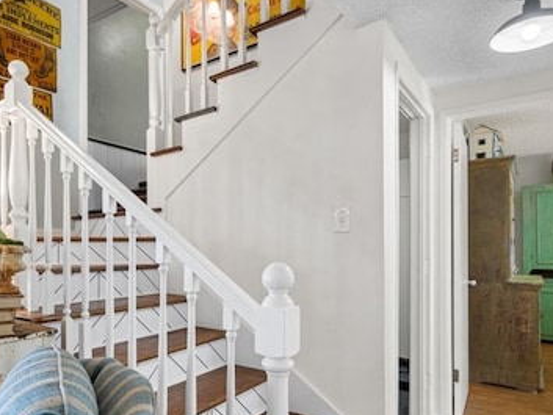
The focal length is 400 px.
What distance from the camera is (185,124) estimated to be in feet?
8.08

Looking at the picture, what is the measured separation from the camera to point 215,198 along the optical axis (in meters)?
2.32

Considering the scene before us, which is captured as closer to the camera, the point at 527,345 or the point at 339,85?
the point at 339,85

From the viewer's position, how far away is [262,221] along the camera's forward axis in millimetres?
2158

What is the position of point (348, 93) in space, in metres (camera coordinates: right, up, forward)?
(0.32, 0.51, 1.99)

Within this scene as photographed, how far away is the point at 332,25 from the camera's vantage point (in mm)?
2081

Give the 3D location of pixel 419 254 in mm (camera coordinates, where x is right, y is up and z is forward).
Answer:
(846, -300, 2537)

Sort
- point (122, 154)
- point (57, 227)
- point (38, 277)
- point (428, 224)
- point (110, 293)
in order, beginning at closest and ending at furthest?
point (110, 293) → point (38, 277) → point (428, 224) → point (57, 227) → point (122, 154)

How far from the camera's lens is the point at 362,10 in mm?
1875

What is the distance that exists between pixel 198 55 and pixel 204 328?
1921 mm

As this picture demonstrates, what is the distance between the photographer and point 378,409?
177 cm

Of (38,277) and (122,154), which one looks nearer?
(38,277)

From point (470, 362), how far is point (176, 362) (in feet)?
9.60

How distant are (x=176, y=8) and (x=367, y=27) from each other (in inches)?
48.7

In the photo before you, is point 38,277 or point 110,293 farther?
point 38,277

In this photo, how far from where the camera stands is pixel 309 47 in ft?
6.99

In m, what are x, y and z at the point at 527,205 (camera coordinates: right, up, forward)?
(3.24, -0.03, 5.72)

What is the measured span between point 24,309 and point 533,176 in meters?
6.31

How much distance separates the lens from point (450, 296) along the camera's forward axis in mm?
2672

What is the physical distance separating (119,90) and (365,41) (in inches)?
117

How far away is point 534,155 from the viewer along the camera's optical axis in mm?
5963

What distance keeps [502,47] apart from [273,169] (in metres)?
1.07

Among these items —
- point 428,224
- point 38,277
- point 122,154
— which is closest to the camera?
point 38,277
